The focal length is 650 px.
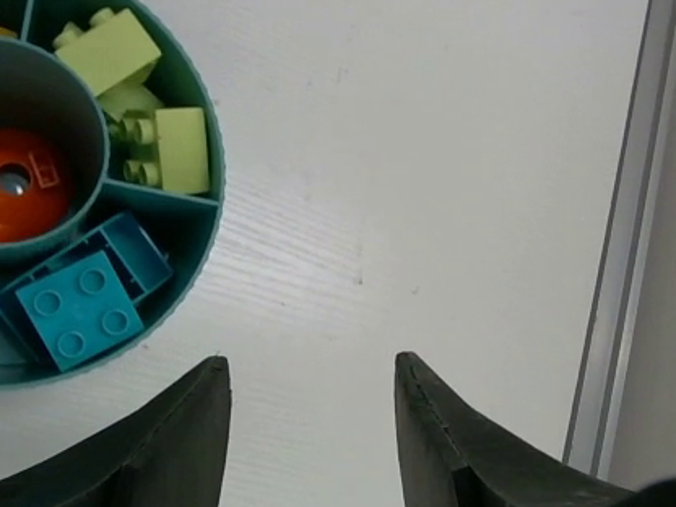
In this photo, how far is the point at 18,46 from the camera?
18.7 centimetres

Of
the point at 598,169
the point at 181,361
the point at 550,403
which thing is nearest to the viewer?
the point at 181,361

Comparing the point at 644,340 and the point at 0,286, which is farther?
the point at 644,340

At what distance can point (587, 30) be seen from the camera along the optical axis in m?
0.463

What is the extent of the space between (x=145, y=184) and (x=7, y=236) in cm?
6.5

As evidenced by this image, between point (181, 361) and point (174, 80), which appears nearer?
point (174, 80)

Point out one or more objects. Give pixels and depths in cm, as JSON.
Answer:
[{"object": "round orange disc", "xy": [7, 184], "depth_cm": 25.8}]

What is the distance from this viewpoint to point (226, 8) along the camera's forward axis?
345 mm

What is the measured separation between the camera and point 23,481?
0.255 feet

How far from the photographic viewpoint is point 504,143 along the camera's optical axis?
421 millimetres

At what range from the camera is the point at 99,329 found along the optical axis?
217mm

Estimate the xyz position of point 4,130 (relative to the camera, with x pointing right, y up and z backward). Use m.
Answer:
(-0.132, 0.048, -0.254)

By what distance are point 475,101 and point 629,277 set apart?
0.191 meters

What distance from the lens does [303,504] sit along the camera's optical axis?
33.8 cm

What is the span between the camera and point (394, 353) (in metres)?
0.370

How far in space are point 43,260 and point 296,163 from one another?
160mm

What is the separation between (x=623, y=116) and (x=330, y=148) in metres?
0.242

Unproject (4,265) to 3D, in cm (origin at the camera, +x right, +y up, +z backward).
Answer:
(-11.4, -0.4, -21.7)
